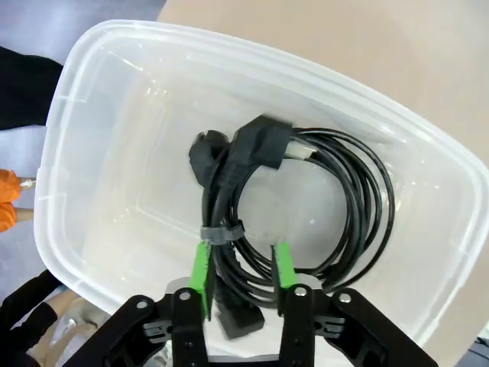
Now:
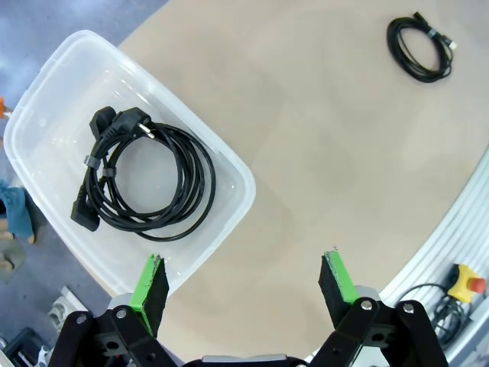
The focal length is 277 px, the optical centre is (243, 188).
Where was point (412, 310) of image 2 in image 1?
on the gripper
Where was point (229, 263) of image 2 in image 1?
[418, 271]
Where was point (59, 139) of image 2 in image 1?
[121, 208]
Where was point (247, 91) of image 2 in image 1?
[374, 43]
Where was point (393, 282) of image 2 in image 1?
out of view
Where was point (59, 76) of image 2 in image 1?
[83, 119]
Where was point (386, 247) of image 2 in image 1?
out of view
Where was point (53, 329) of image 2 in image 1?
out of view
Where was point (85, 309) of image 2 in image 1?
hidden
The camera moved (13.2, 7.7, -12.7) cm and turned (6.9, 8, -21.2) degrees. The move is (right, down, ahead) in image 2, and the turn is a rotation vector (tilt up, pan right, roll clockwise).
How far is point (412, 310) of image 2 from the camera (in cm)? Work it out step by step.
Match in image 1: it moves with the camera, so can't triangulate
Depth ≈ 8.4 cm
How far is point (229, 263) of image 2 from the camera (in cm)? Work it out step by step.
Match in image 1: (418, 271)
Lens distortion: too large to triangulate
Depth ≈ 40.0 cm
